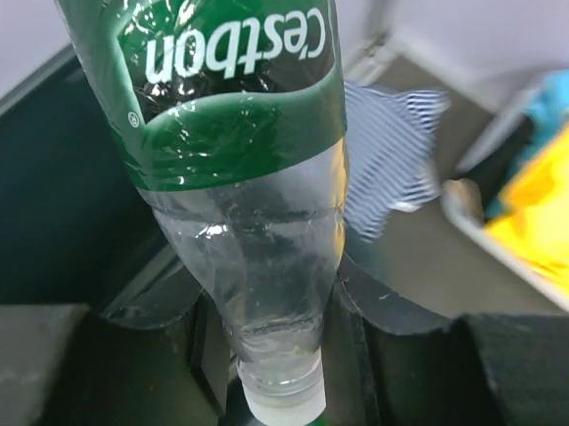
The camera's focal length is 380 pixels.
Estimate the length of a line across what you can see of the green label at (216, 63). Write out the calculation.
Real size ≈ 4.7 cm
Opposite edges: (88, 76), (338, 51)
Size in pixels = √((338 − 88)² + (76 − 51)²) = 251 px
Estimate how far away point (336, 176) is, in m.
0.08
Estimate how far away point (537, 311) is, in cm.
50.1
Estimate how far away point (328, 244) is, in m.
0.09
